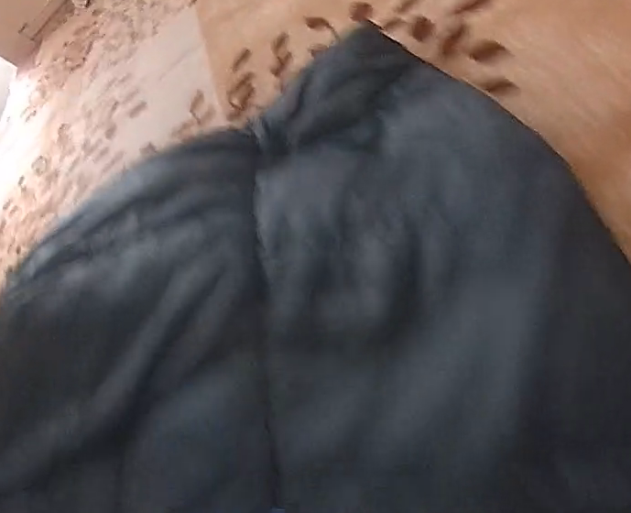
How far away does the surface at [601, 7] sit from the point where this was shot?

Somewhere near 0.270m.

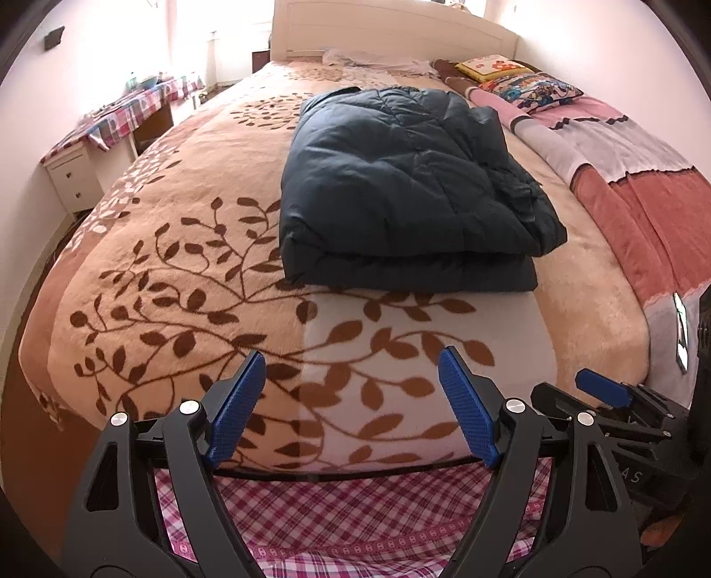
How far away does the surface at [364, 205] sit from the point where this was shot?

Somewhere near 0.185m.

